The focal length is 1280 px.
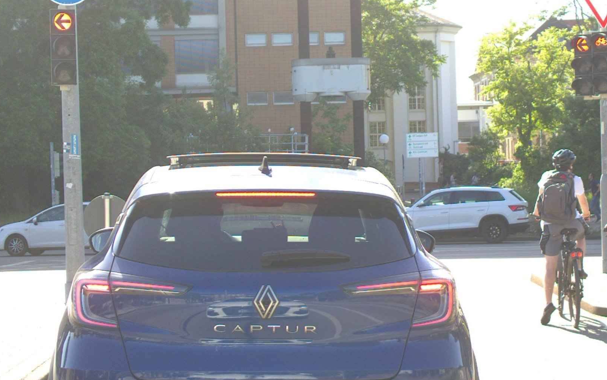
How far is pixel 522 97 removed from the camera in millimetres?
76925

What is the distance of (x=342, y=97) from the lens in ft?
222

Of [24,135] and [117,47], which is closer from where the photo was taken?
[24,135]

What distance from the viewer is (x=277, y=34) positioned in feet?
261

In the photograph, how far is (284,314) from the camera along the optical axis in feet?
15.8

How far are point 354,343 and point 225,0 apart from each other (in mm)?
75905

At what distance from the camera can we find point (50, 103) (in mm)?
51425

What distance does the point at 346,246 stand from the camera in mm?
4954

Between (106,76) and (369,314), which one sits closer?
(369,314)

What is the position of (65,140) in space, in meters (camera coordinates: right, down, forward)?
(-9.79, -2.00, 52.78)

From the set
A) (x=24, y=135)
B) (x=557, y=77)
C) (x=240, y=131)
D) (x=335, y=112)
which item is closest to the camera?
(x=240, y=131)

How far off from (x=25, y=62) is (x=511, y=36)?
3510cm

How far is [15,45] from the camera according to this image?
50952 mm

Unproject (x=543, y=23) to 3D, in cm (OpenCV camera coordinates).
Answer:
(1296, -890, 6902)

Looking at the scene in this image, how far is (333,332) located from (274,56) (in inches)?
2957

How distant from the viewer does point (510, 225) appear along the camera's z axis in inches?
1442

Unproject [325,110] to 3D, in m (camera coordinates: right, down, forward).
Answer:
(1.18, -4.16, 67.31)

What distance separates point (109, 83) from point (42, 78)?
2.69 meters

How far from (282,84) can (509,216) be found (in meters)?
43.9

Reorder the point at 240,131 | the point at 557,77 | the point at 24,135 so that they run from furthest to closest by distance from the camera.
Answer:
the point at 557,77 → the point at 24,135 → the point at 240,131

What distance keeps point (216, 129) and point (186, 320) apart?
119 ft

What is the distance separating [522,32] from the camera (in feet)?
257
